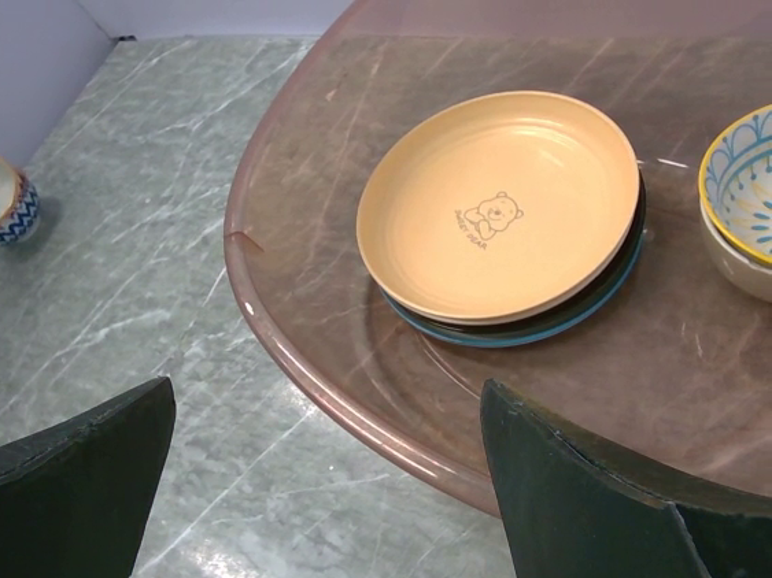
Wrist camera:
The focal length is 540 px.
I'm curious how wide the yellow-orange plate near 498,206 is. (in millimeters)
The width of the yellow-orange plate near 498,206 is 195 millimeters.
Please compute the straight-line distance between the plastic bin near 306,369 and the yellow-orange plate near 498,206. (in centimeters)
A straight line from the plastic bin near 306,369 to the yellow-orange plate near 498,206 would be 22.7 centimeters long.
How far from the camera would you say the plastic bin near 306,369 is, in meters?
The plastic bin near 306,369 lies at roughly 0.264 meters from the camera.
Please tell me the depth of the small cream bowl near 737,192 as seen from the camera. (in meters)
The small cream bowl near 737,192 lies at roughly 0.330 meters from the camera.
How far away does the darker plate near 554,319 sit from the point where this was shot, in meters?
The darker plate near 554,319 lies at roughly 0.358 meters from the camera.
